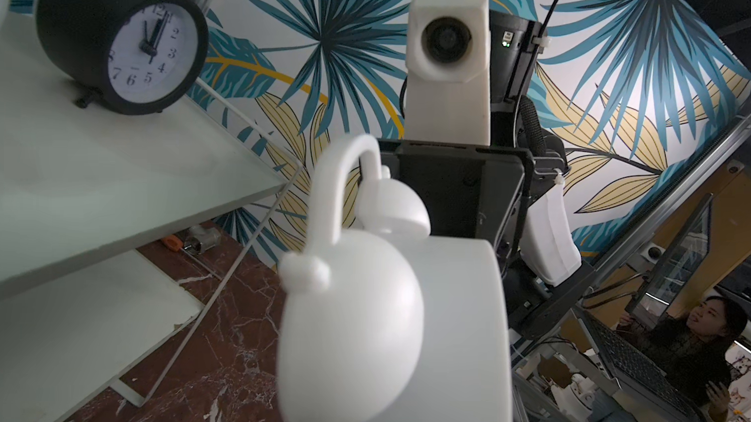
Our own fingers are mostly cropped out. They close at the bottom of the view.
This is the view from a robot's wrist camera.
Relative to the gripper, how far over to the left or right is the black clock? left by 16.4 centimeters
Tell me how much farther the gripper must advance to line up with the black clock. 16.1 centimeters
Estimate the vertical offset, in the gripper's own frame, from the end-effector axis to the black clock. up by 10.0 centimeters
